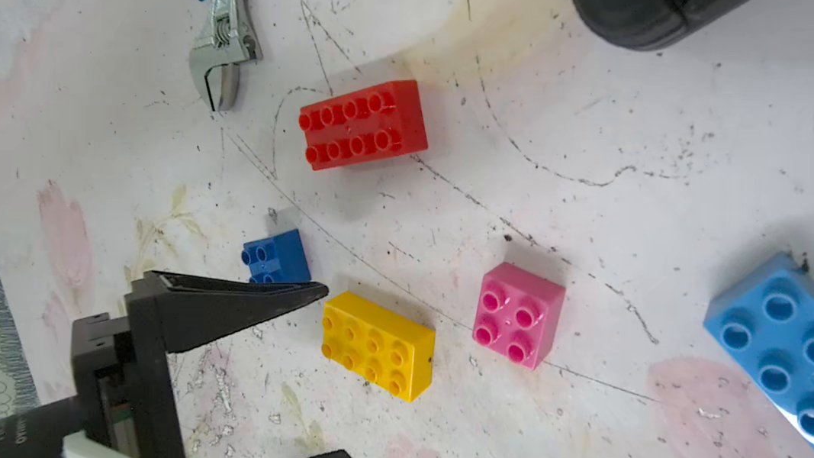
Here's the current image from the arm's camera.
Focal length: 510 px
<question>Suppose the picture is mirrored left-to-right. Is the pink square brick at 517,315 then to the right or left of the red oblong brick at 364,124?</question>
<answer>left</answer>
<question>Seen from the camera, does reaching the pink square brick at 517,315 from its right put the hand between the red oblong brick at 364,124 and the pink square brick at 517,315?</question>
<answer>no</answer>
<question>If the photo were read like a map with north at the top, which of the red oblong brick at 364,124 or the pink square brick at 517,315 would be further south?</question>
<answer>the pink square brick</answer>
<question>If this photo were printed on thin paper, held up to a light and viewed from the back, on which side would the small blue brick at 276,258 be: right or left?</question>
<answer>right</answer>
